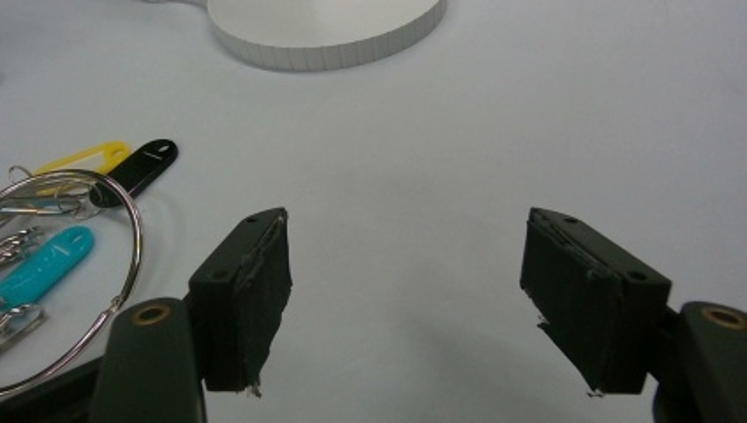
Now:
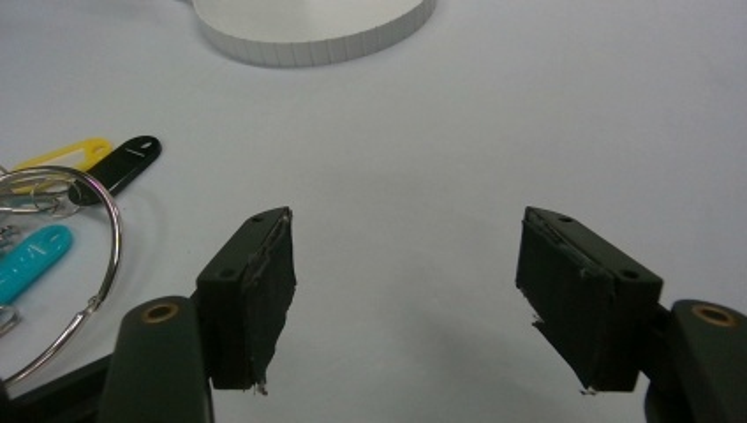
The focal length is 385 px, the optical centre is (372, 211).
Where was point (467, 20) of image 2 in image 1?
[477, 24]
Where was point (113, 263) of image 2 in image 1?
[135, 264]
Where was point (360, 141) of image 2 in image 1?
[372, 146]
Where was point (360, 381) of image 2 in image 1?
[373, 381]
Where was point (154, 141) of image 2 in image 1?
[171, 145]
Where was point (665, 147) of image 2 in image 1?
[673, 152]
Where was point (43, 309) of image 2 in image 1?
[68, 308]
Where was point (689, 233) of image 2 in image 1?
[697, 238]
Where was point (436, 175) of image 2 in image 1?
[446, 179]
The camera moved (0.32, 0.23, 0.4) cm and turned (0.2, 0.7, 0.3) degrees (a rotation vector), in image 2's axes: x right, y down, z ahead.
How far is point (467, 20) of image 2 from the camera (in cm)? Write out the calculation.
Same point in image 1: (477, 24)
Lens distortion: small
Without the rotation = (477, 24) rotated by (-0.2, -0.7, -0.3) degrees = (471, 26)
Shift in y = 26 − 20 = 6 px, too small to triangulate
Estimated depth ≈ 24.9 cm
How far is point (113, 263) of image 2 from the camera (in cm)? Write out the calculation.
Same point in image 1: (135, 264)
Lens distortion: small
Without the rotation = (135, 264) rotated by (-0.2, -0.7, -0.3) degrees = (129, 267)
Shift in x = 129 − 113 = 16 px
Pixels from centre = 129 − 372 = -243 px
Depth = (focal length × move right − pixels from centre × move ahead) ÷ shift = (385 × 0.32 − (-243) × 0.4) ÷ 16 = (123.2 − (-97.2)) ÷ 16 = 220.4 ÷ 16 = 13.8 cm
